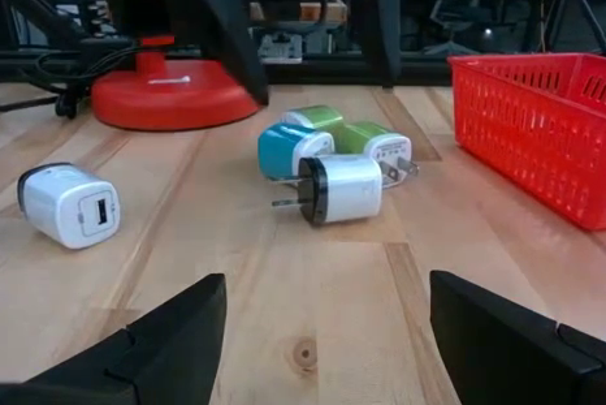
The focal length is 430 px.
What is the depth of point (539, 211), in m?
0.22
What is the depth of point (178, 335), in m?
0.07
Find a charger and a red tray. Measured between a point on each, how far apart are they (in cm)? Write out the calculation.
Charger: pixel (69, 201), depth ≈ 17.6 cm
Red tray: pixel (589, 124), depth ≈ 18.5 cm
Gap across the image ≈ 22.6 cm
Depth gap = 18.5 - 17.6 = 0.9 cm
Total distance = sqrt(gap across the image^2 + depth gap^2) = sqrt(22.6^2 + 0.9^2) = 22.6 cm
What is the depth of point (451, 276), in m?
0.10
